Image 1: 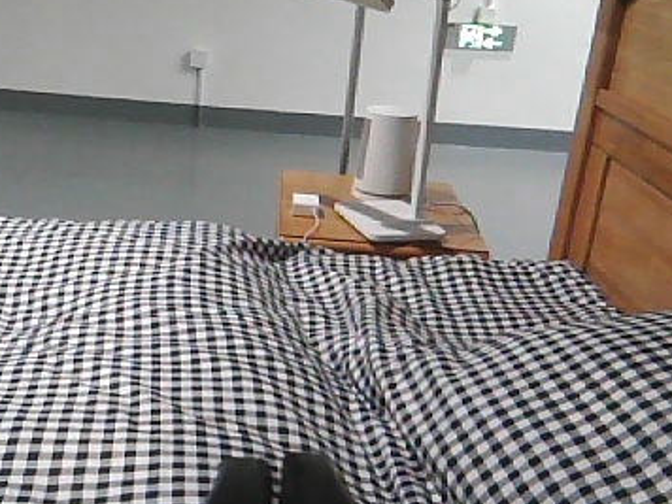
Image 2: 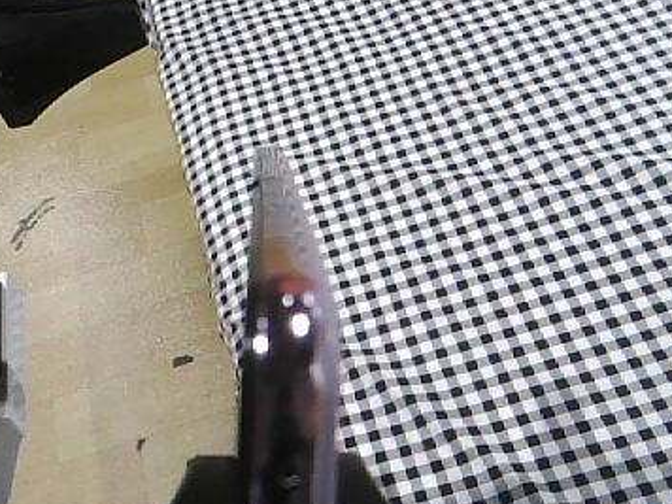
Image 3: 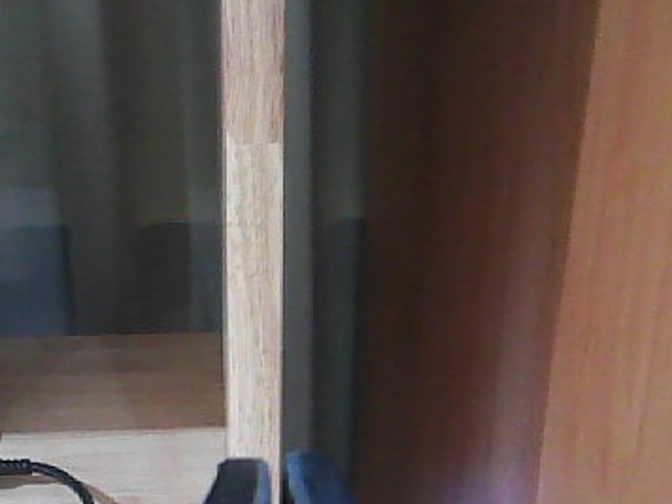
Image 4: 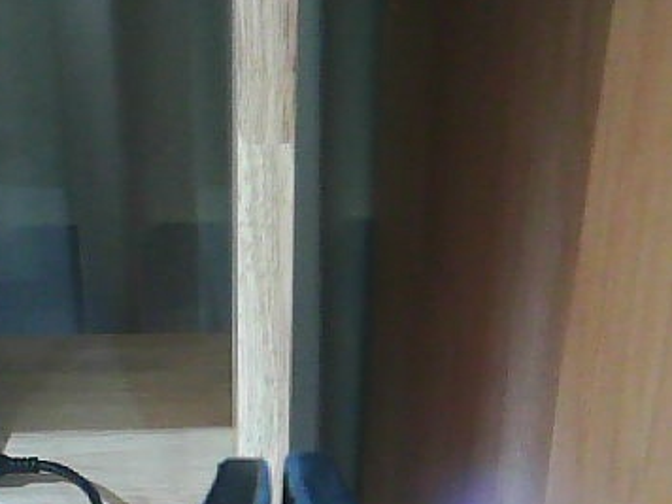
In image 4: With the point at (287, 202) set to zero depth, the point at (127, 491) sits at 17.0 cm.
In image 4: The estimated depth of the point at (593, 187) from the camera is 36.8 cm.
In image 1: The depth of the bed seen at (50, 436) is 75.0 cm.
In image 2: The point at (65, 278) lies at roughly 167.8 cm from the camera.
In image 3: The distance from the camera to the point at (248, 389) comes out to 30.0 cm.
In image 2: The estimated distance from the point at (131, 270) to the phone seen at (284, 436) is 160.9 cm.
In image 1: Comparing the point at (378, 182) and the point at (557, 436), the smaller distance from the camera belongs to the point at (557, 436).
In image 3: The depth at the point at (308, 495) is 10.1 cm.
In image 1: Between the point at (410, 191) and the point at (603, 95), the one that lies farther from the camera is the point at (410, 191).
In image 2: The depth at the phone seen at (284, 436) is 9.2 cm.
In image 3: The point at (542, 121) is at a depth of 41.8 cm.
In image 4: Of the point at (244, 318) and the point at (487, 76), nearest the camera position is the point at (244, 318).
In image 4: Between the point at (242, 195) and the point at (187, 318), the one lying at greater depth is the point at (187, 318).
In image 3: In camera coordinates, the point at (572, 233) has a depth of 39.5 cm.
